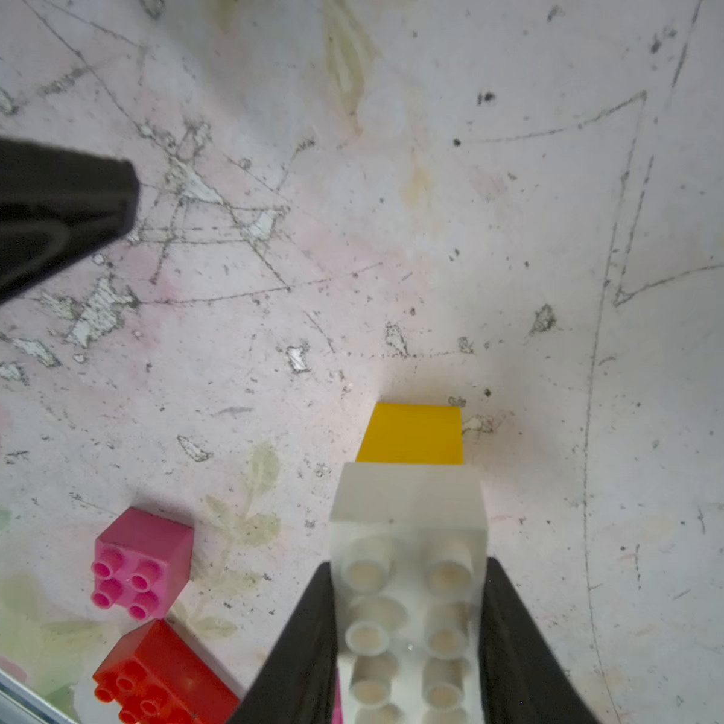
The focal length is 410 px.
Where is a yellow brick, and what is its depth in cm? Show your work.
Position in the image: (413, 433)
Endpoints: (366, 432), (461, 434)
Apparent span = √((461 − 366)² + (434 − 432)²) = 95 px
True span ≈ 3.1 cm
Depth = focal length × true span ÷ apparent span = 410 × 3.1 ÷ 95 = 13.4 cm
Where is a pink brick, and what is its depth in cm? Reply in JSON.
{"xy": [143, 549], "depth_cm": 16.7}
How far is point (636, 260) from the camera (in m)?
0.128
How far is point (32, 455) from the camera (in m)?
0.180
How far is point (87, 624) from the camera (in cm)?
21.2
